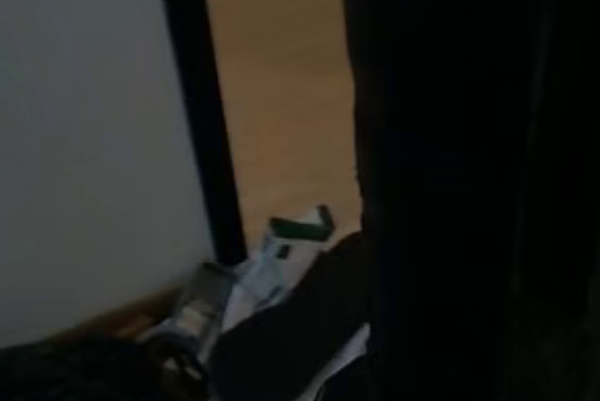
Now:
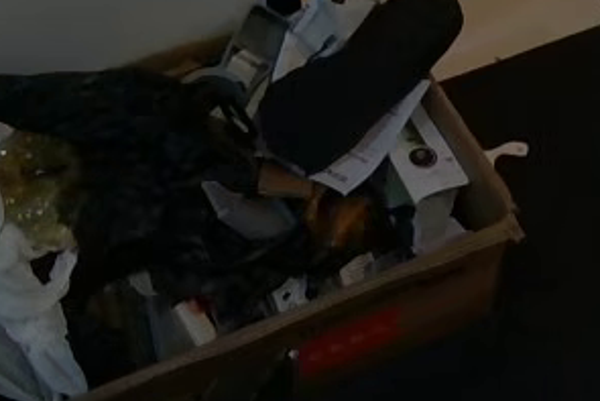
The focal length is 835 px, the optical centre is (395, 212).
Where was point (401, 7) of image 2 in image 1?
[342, 255]
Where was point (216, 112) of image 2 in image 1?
[169, 364]
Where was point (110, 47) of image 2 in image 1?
[65, 311]
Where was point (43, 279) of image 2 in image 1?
out of view
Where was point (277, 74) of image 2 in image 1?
[227, 325]
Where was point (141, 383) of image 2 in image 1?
out of view
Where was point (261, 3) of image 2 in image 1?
[209, 257]
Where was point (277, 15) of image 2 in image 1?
[225, 268]
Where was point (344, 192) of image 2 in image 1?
out of view
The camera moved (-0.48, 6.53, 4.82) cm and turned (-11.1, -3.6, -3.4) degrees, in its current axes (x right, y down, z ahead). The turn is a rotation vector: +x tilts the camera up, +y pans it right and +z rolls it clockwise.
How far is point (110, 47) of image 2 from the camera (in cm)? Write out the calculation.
In image 1: (65, 311)
Lens distortion: small
With the camera's turn undone = (65, 311) rotated by (11.1, 3.6, 3.4) degrees = (125, 131)
Shift in y = 131 - 47 = 84 px
Pixels from centre = 131 - 212 = -81 px
Depth = (focal length * move down - pixels from centre * move ahead) / shift = (835 * 6.53 - (-81) * 4.82) / 84 = (5452.55 - (-390.42)) / 84 = 5842.97 / 84 = 69.6 cm
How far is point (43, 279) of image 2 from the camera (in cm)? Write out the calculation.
In image 1: out of view, so can't triangulate
Depth ≈ 57.5 cm
